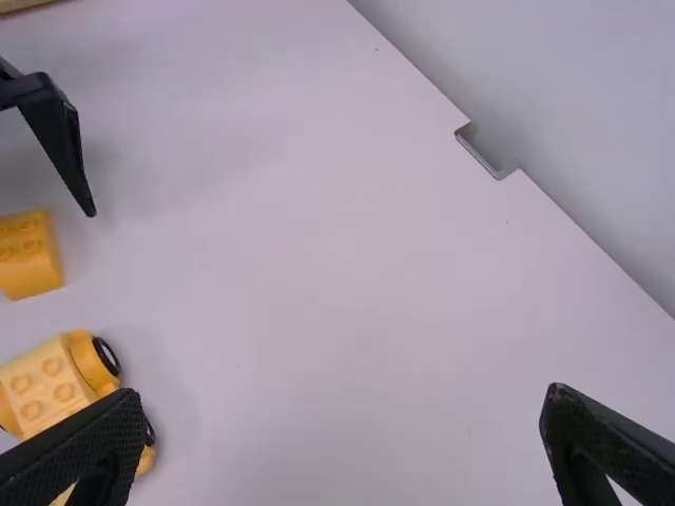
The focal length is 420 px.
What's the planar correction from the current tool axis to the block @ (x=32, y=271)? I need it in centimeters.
Shift 20.0 centimeters left and 5.1 centimeters down.
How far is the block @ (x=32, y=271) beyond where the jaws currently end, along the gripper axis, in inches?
I'd say 6.4 inches.
